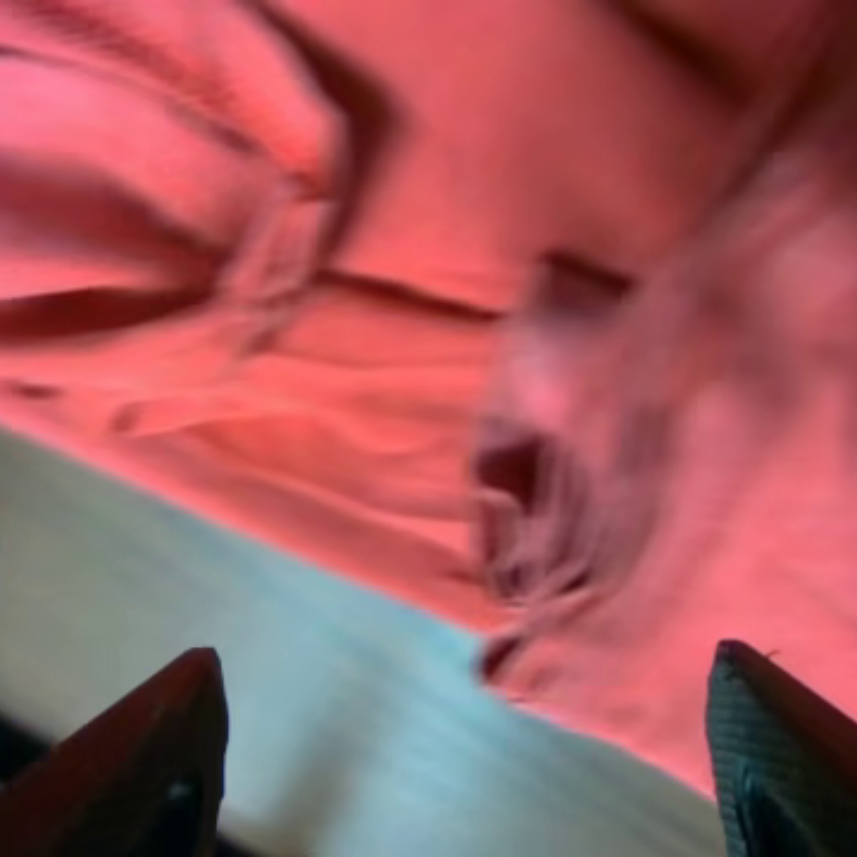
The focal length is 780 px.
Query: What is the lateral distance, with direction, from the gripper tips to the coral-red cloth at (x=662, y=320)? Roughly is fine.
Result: 0.03 metres to the right.
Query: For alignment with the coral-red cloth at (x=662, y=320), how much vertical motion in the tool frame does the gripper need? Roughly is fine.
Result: Approximately 0.04 metres up.
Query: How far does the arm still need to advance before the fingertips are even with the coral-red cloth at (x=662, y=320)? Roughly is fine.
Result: I'd say 0.05 metres.
